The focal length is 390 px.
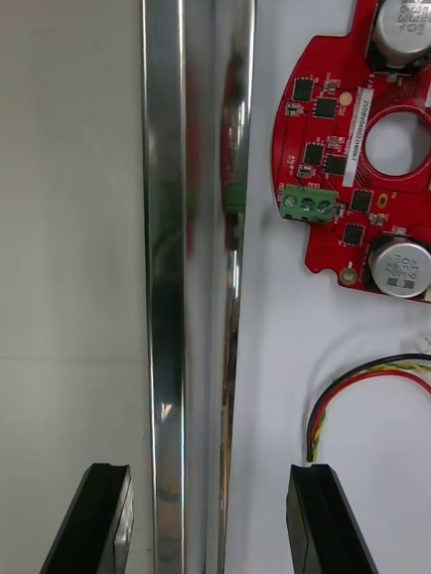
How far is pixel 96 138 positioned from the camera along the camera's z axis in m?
0.13

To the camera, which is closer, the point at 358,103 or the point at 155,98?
the point at 155,98

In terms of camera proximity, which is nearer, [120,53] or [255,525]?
[120,53]

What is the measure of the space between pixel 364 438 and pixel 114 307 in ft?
0.35

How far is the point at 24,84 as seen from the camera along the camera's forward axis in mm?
126

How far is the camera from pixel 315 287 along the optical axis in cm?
13.5

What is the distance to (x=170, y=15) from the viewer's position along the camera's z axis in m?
0.09

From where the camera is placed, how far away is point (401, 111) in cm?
11.3

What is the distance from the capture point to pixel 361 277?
126 mm

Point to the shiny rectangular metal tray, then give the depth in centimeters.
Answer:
(166, 267), 10.5 centimeters

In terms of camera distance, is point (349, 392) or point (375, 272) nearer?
point (375, 272)

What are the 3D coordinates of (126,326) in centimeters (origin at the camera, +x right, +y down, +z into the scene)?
(-3.3, 1.5, 14.7)

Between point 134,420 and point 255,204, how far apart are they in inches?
3.86

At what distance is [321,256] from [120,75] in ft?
0.28

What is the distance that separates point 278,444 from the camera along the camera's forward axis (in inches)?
6.03

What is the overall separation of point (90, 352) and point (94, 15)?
0.376 ft

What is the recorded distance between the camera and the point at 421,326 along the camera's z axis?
13.6 cm

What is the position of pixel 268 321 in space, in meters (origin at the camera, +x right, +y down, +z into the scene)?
(0.019, 0.012, 0.140)
